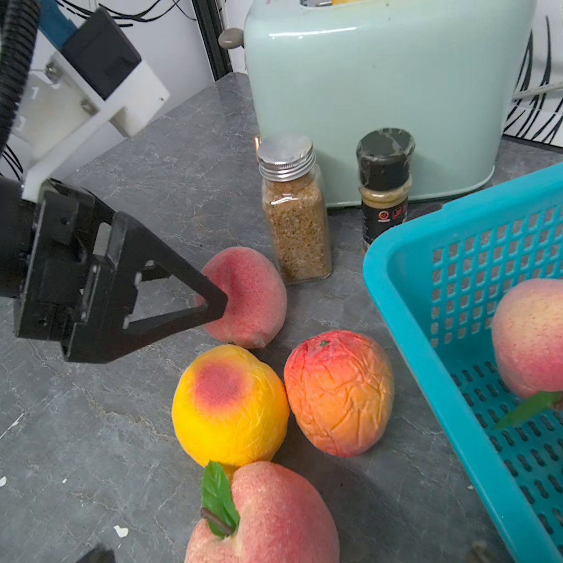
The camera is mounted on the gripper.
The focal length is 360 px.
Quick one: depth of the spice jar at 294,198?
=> 27.6 cm from the camera.
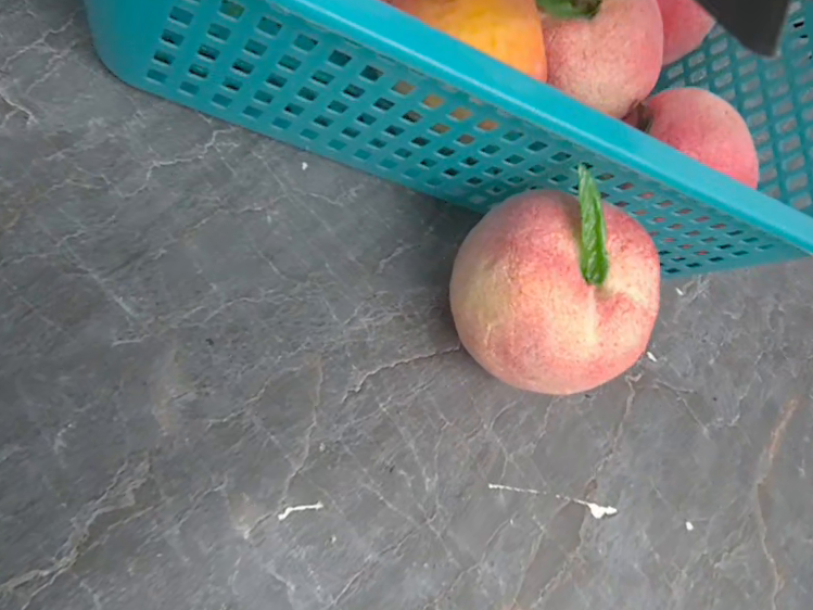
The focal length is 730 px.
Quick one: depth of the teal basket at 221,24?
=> 20.7 cm from the camera.
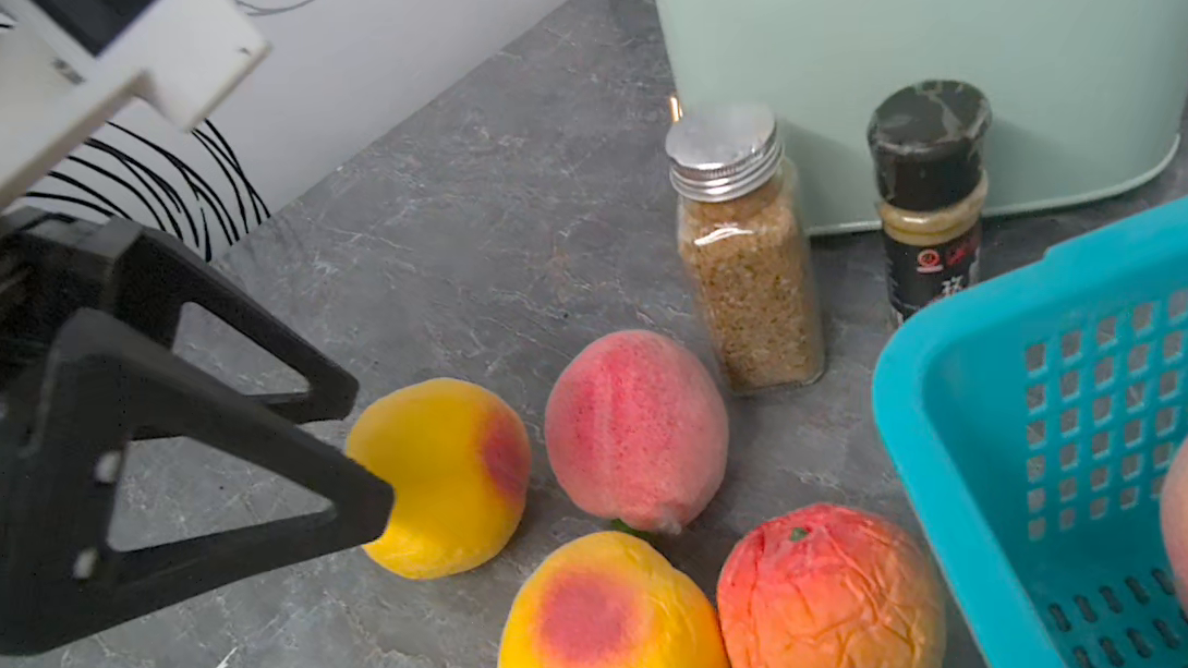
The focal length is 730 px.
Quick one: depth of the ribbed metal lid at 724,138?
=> 26.4 cm from the camera.
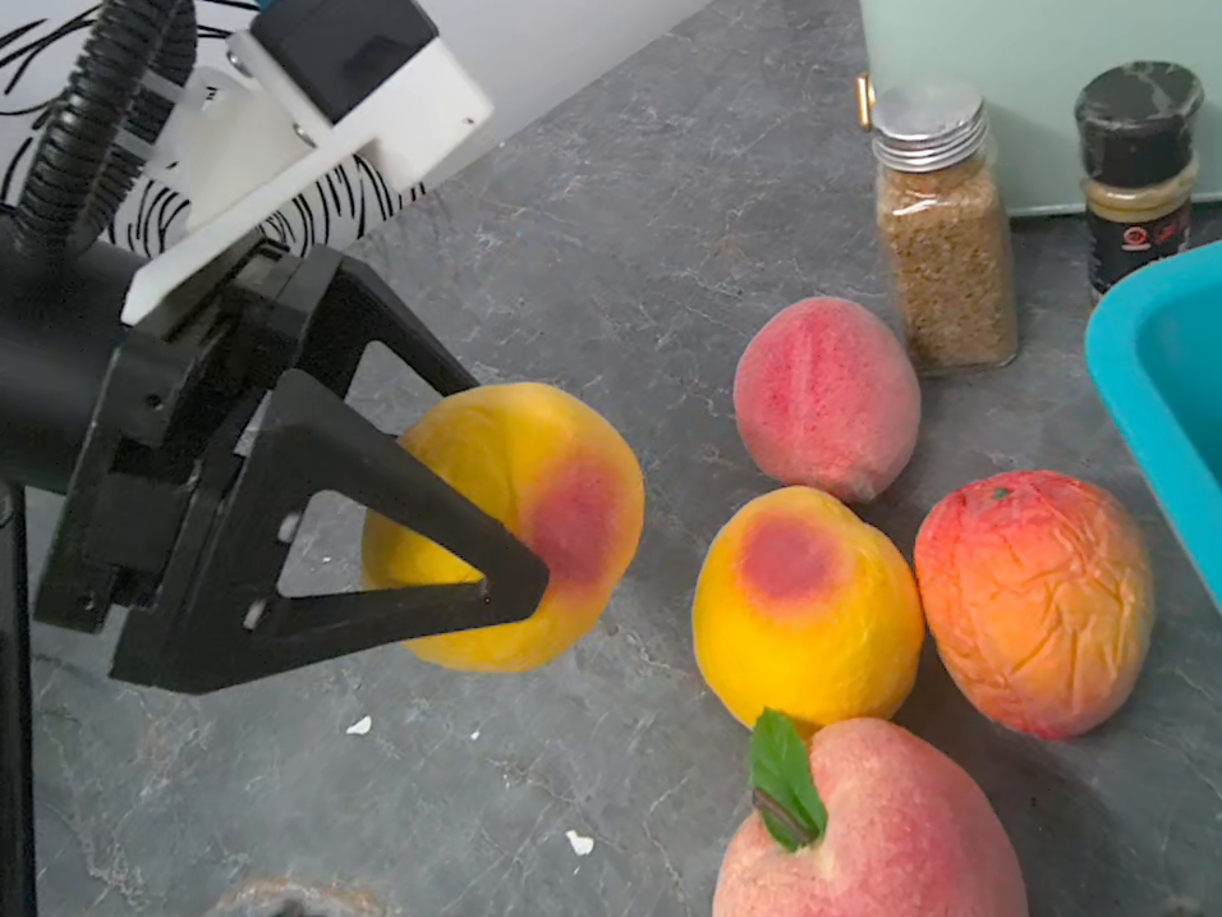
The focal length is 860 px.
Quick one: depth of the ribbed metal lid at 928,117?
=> 31.7 cm from the camera.
